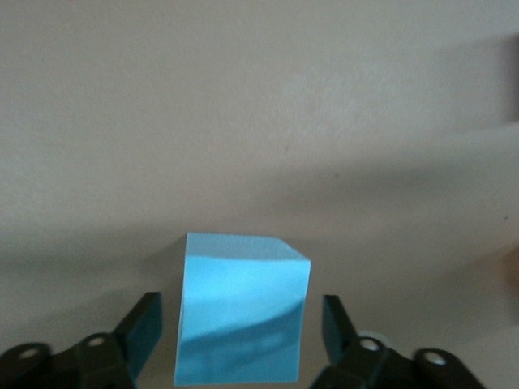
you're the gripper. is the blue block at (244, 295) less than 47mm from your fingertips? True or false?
true
